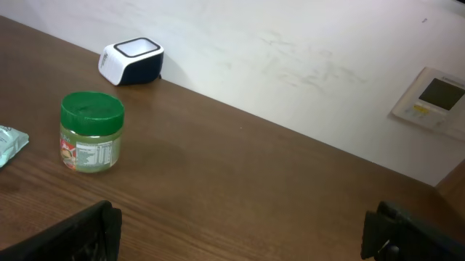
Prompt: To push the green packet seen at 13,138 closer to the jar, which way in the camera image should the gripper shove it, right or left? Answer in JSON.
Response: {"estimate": "right"}

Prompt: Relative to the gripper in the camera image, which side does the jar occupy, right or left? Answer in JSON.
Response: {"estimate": "left"}

